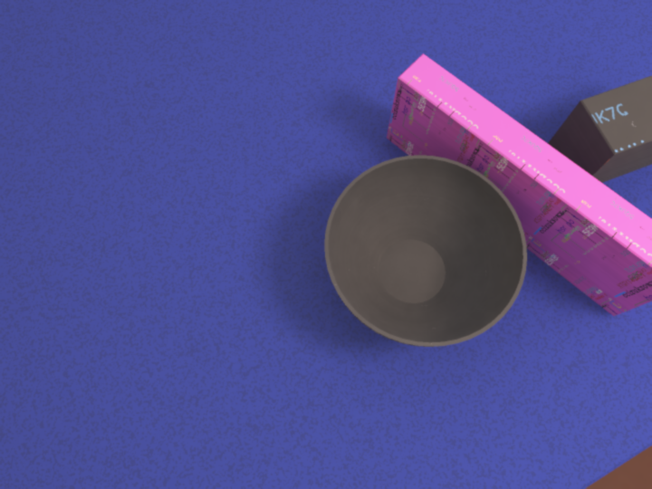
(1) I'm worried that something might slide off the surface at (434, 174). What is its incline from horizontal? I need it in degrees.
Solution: 71
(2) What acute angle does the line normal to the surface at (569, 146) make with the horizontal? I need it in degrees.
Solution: 0
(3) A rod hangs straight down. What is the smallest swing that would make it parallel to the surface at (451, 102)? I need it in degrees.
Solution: 90
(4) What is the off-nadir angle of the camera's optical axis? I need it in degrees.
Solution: 19
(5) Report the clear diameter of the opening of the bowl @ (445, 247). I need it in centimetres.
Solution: 11
